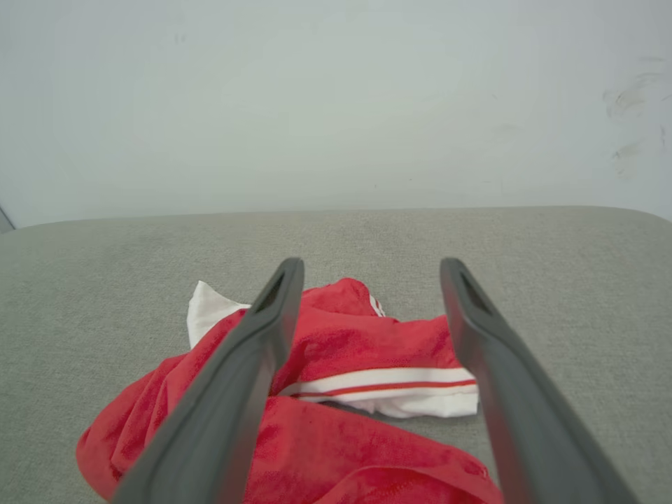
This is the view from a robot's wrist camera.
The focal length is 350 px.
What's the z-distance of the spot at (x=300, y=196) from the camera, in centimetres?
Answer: 71.0 centimetres
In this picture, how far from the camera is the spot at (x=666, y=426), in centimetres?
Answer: 19.0 centimetres
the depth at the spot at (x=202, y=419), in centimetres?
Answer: 6.2 centimetres
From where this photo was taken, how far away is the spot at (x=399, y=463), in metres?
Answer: 0.184 metres
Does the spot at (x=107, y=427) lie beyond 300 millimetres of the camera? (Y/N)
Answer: N
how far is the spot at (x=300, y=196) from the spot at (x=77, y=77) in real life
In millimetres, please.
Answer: 484 millimetres
